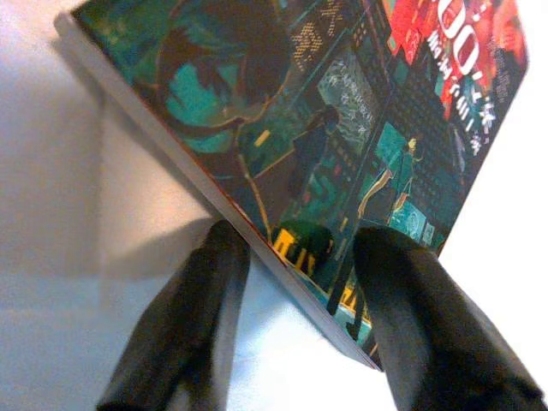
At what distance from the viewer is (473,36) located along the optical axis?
0.485 ft

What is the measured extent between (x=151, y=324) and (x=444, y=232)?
0.12 meters

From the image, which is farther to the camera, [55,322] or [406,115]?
[406,115]

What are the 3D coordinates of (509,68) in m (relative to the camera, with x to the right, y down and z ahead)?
(0.113, -0.066, 0.167)

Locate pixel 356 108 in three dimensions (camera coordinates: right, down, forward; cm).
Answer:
(2.6, -3.2, 11.4)

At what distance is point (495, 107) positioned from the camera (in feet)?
0.53

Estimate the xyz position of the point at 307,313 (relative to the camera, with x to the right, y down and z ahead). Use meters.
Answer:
(0.010, 0.035, 0.113)

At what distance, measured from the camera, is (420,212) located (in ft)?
0.44

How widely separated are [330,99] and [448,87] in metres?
0.06

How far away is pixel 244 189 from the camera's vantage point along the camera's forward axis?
85mm

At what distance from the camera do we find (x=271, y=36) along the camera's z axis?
89 mm

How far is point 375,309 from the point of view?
0.301 feet

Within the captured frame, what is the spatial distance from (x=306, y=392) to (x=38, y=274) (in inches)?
3.61

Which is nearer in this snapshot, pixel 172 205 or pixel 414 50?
pixel 172 205

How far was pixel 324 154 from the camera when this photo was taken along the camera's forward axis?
0.10 meters

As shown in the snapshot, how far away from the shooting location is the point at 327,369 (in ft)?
0.41

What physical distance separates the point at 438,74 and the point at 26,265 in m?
0.15

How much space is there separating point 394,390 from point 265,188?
0.186 ft

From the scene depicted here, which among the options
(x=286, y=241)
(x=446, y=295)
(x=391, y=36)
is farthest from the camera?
(x=391, y=36)

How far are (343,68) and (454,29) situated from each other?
0.07m

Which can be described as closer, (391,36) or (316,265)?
(316,265)

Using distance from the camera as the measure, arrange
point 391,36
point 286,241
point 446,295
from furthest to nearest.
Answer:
point 391,36, point 286,241, point 446,295

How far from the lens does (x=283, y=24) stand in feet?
0.30
